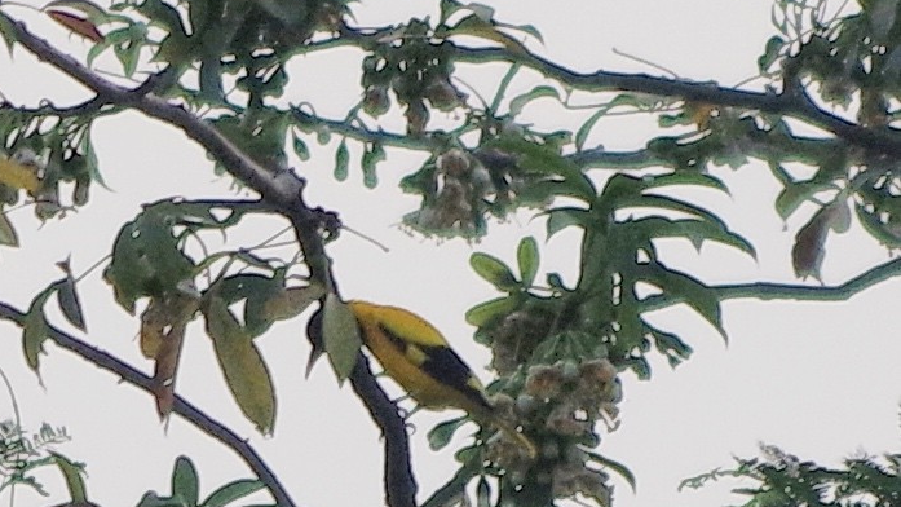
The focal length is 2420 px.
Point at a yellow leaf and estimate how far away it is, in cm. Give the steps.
Location: (242, 365)
Edge pixels: (211, 298), (270, 430)
Span in the image = √((270 - 211)² + (430 - 298)²) = 145 px
True span ≈ 13.1 cm
Distance from the camera = focal length · true span / span in the image = 2420 · 13.1 / 145 = 218.6 cm
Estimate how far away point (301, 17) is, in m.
2.757
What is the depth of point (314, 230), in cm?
221.5
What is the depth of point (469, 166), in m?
3.051
